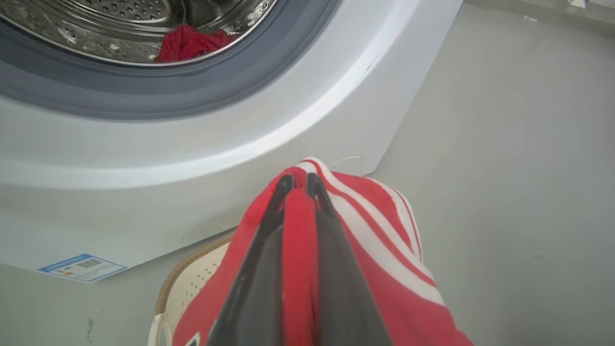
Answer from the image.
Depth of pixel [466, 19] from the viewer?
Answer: 108.4 centimetres
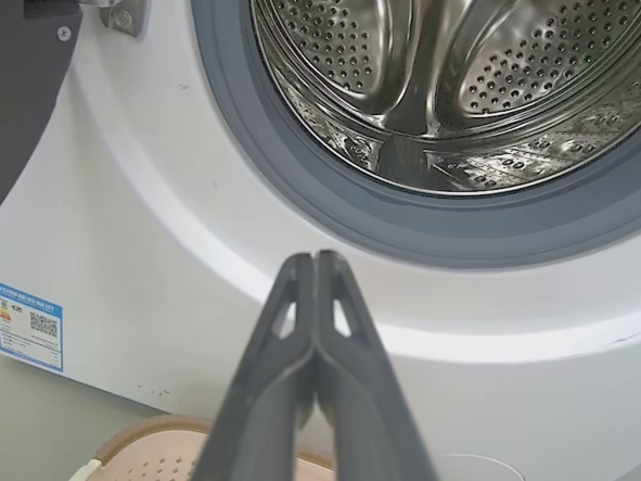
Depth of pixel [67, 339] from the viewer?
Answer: 50.6 centimetres
